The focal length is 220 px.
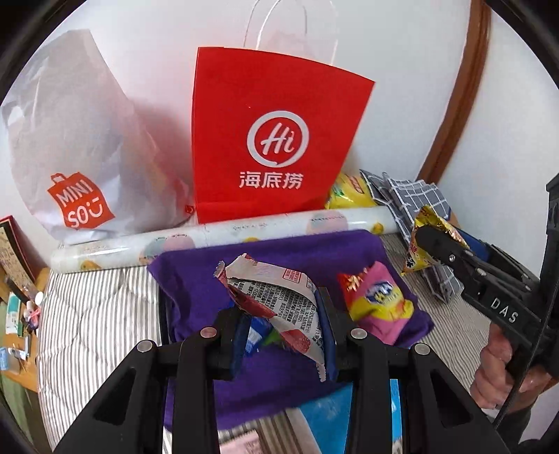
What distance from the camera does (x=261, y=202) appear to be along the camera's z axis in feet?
1.09

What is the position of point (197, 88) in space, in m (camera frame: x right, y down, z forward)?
(-0.096, -0.165, 0.180)

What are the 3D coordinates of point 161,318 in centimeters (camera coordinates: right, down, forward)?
(-13.1, 8.6, 19.1)

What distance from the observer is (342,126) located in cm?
26.6

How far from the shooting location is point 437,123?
1.534 ft

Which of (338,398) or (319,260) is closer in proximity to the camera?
(338,398)

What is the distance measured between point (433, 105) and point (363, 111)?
41.5 centimetres

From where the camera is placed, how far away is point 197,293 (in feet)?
0.82

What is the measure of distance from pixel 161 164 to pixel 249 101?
15.4 cm

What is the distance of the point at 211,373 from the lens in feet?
0.20

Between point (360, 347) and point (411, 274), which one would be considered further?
point (411, 274)

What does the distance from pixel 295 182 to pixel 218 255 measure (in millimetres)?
157

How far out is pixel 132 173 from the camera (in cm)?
20.1

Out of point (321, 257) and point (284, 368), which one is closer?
point (284, 368)

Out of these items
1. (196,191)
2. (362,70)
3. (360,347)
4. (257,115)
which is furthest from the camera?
(362,70)

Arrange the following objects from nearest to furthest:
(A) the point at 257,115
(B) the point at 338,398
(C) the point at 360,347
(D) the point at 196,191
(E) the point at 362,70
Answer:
1. (C) the point at 360,347
2. (B) the point at 338,398
3. (A) the point at 257,115
4. (D) the point at 196,191
5. (E) the point at 362,70

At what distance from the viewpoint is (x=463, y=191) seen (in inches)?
19.05

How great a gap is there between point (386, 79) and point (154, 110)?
0.47 meters

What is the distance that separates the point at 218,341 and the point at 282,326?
28mm

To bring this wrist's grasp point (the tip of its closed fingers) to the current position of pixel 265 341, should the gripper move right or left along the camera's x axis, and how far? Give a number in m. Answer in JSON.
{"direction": "left", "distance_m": 0.021}

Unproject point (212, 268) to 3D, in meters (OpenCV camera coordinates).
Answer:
(-0.095, 0.040, 0.274)

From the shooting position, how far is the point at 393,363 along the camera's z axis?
0.06 meters

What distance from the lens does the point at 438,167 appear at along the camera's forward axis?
54.4 cm

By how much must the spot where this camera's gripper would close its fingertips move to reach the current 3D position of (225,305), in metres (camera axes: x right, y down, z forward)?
(-0.071, 0.048, 0.118)

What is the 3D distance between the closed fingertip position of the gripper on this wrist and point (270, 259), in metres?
0.18

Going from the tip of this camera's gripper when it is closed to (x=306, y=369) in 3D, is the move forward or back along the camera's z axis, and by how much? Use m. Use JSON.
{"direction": "forward", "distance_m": 0.081}

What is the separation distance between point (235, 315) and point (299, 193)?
0.907ft
